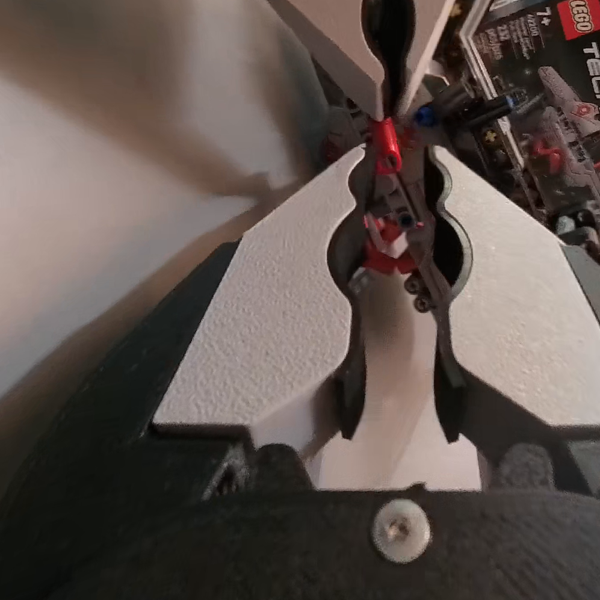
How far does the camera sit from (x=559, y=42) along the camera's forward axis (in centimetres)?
31.5

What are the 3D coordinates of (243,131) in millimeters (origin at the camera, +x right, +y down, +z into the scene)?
(-18, -57, 161)

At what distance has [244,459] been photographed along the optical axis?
7.1 cm

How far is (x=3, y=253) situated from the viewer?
0.343ft

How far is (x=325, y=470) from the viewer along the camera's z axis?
174 mm

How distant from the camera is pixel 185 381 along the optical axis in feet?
0.254

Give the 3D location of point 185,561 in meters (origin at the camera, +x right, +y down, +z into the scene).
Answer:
(-0.010, 0.024, 0.057)

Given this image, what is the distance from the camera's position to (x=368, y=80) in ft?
0.391

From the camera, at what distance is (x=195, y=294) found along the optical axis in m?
0.089

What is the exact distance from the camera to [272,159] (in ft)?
0.562

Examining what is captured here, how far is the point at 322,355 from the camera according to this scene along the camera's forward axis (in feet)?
0.251
